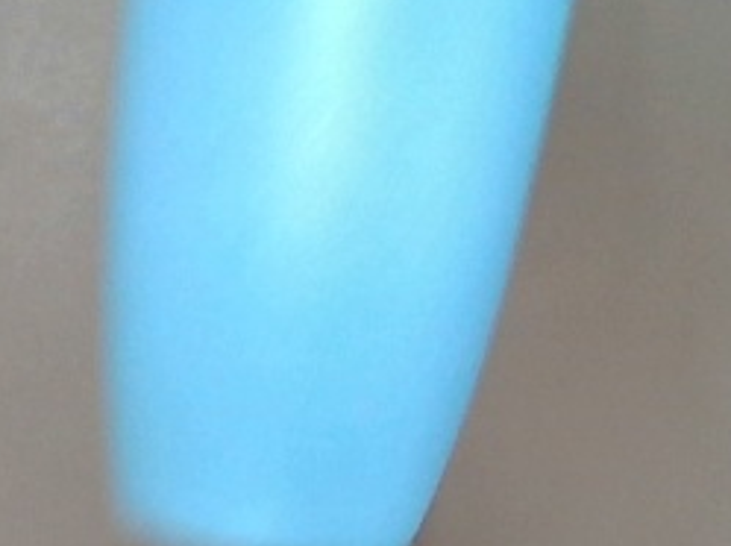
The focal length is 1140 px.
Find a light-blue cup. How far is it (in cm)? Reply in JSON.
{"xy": [344, 16], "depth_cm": 23.2}
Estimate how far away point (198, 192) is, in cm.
25.0
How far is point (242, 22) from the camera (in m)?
0.240
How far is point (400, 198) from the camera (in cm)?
24.2
